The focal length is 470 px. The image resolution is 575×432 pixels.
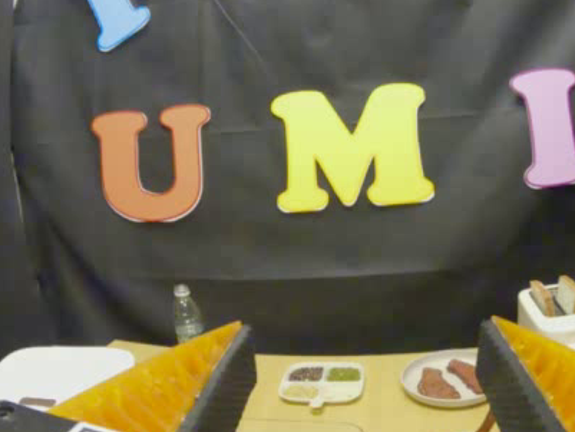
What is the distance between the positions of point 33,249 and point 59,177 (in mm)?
260

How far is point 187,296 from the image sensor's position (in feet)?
3.097

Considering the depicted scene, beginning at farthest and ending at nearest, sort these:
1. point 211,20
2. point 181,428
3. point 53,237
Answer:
point 53,237 > point 211,20 > point 181,428

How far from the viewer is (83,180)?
3.708ft

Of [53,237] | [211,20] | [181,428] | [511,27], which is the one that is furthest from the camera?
[53,237]

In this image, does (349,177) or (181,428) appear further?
(349,177)

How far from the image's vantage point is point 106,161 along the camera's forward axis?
1.122m

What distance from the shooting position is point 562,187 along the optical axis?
0.938 metres

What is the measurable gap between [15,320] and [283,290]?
0.726 m

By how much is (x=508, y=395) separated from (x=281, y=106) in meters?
1.021

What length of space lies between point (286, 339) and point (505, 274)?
0.548m

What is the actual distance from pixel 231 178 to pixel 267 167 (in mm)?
92

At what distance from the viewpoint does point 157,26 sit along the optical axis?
1074 mm

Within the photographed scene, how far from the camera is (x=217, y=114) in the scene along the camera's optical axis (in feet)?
3.556

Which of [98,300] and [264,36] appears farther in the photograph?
[98,300]

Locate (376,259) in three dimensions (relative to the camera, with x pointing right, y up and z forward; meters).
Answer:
(0.200, -0.114, 1.037)

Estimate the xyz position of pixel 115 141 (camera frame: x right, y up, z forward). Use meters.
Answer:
(-0.448, 0.201, 1.114)

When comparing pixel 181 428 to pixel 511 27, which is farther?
pixel 511 27

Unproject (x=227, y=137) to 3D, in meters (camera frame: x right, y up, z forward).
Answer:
(-0.147, 0.210, 1.086)

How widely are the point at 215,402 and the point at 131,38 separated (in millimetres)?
1188

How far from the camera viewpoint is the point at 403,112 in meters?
1.017

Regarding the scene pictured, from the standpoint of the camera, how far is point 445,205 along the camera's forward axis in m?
1.001

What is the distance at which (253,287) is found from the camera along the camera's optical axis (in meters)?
1.095
